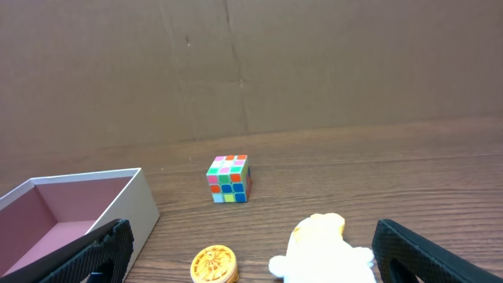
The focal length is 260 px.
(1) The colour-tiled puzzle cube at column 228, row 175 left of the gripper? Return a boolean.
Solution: true
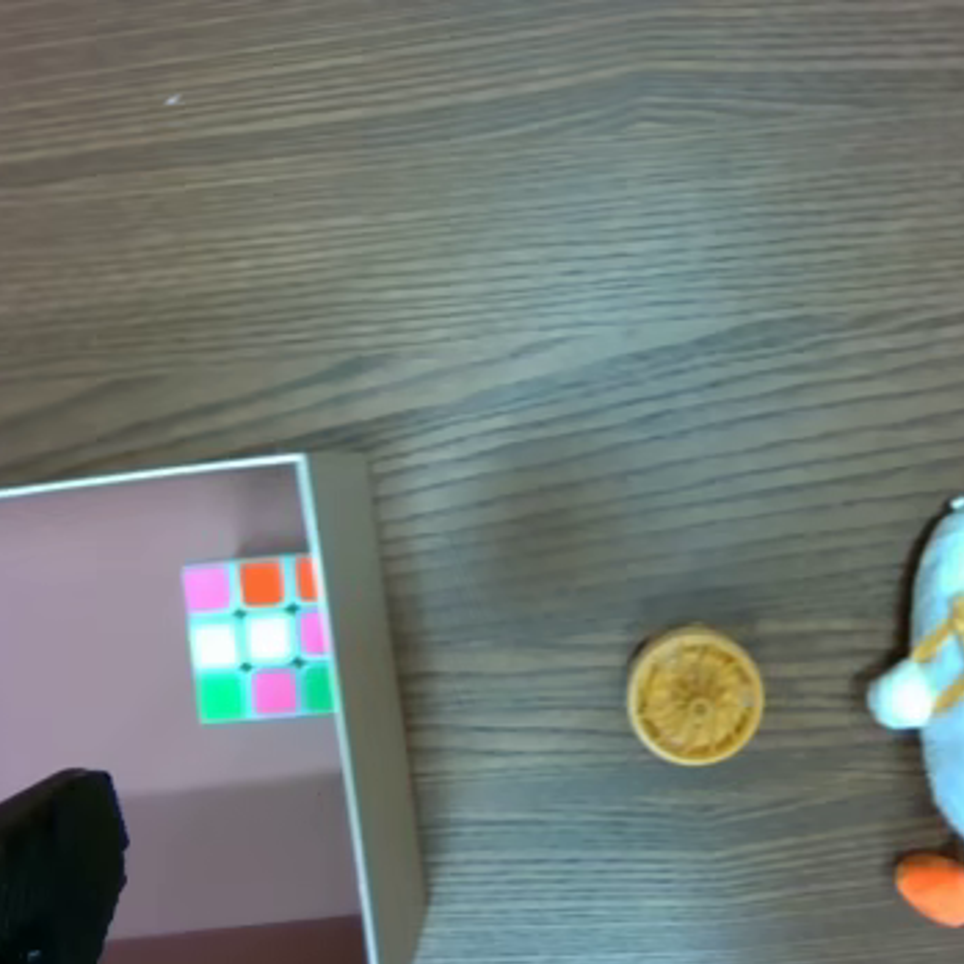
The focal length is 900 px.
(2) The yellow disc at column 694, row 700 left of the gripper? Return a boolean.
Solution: false
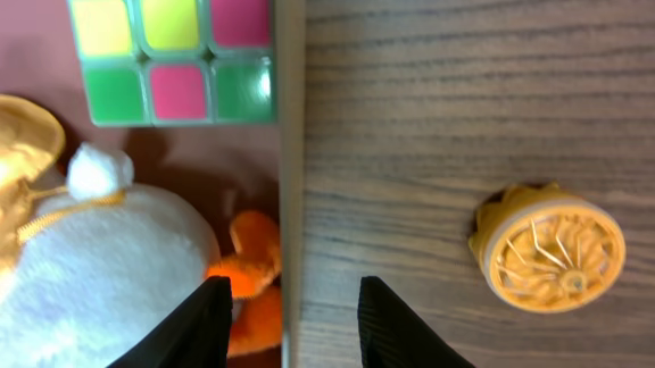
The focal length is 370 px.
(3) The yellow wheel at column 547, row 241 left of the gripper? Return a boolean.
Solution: false
